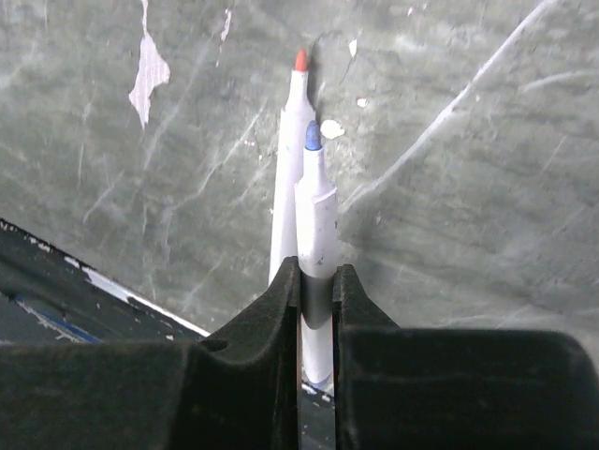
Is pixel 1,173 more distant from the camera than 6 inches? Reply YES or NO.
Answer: YES
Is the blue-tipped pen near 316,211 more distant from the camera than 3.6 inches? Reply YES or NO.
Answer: YES
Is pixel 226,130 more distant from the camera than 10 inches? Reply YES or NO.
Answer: NO
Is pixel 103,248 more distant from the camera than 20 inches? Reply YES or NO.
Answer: NO
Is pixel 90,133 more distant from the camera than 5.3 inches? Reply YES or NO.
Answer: YES
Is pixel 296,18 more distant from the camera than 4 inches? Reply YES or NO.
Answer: YES
